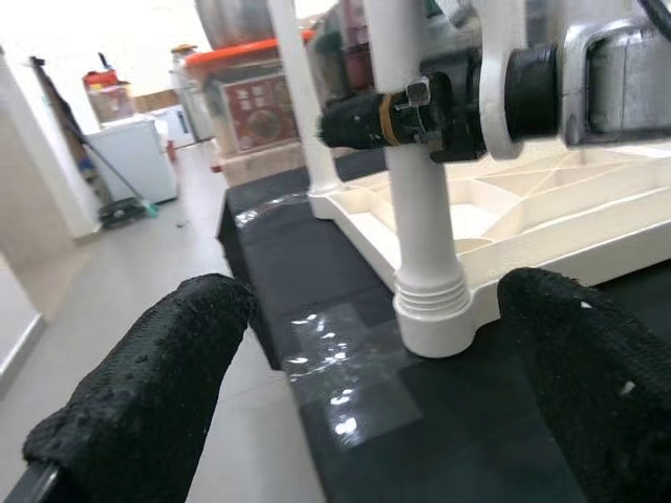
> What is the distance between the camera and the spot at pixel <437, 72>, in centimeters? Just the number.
20.6
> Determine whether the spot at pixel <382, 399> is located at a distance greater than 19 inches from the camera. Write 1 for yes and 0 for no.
0
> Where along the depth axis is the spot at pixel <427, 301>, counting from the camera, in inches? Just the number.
10.8
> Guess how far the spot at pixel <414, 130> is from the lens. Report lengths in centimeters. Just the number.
22.3
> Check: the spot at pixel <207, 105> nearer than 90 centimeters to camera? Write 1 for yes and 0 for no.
0
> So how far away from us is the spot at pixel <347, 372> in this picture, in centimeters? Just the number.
30.9
